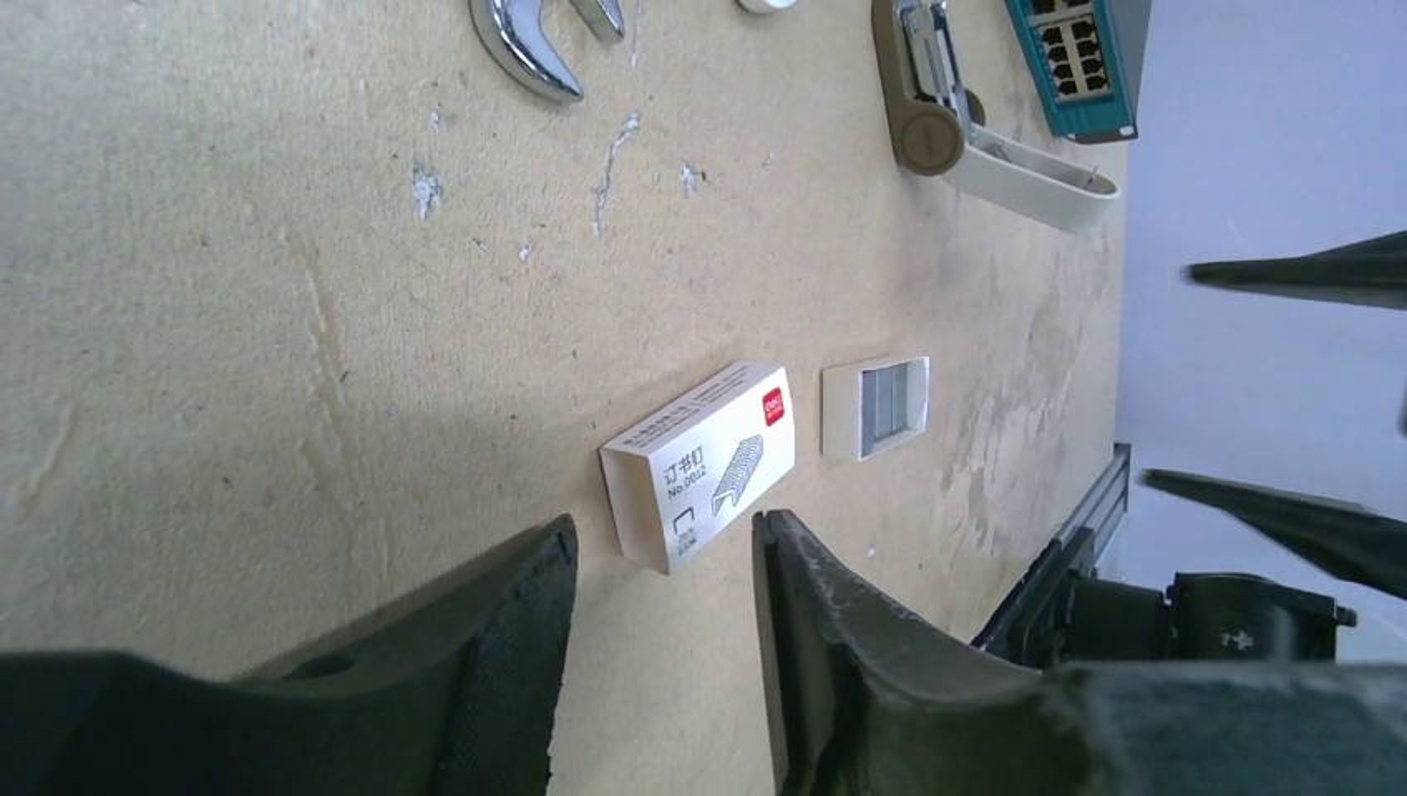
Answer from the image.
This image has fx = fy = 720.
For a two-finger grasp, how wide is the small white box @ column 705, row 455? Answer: Approx. 3.3 centimetres.
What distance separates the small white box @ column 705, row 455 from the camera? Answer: Approx. 16.3 centimetres.
